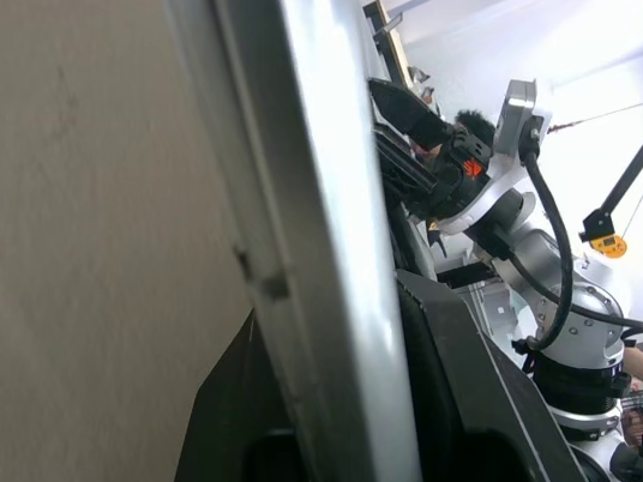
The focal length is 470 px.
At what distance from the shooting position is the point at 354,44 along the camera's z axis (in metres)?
0.053

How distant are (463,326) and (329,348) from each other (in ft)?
0.080

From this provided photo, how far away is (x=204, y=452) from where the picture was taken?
59 millimetres

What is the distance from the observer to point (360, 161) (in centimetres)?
5.3

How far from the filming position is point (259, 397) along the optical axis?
0.063 metres

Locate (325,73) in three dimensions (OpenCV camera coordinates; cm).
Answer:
(0.0, -1.7, 4.7)

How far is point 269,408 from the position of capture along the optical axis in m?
0.061

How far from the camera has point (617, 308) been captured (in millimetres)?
326

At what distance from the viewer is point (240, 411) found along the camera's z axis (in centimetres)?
6.2

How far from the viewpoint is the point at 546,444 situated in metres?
0.058

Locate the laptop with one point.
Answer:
(314, 260)

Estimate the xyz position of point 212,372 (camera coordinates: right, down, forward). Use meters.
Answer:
(-0.016, 0.020, 0.070)
